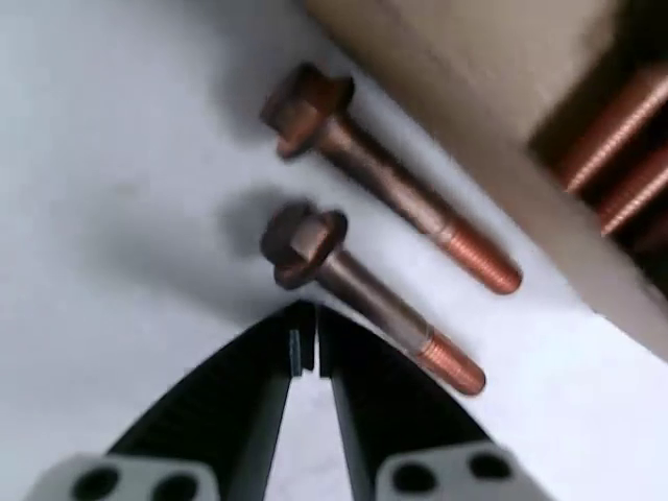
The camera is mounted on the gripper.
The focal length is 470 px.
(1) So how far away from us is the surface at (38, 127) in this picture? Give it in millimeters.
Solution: 94
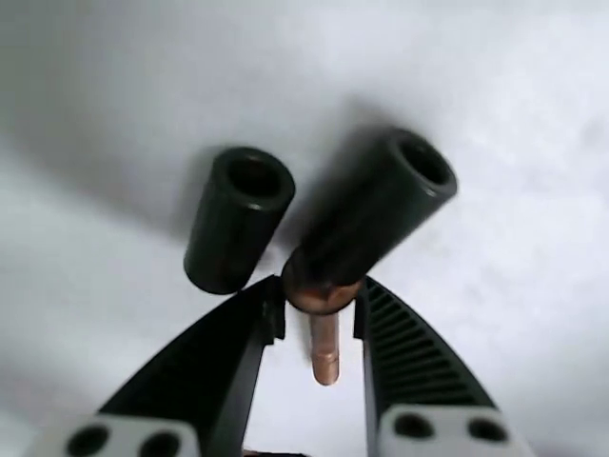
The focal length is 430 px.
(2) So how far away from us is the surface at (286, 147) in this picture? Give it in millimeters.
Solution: 91
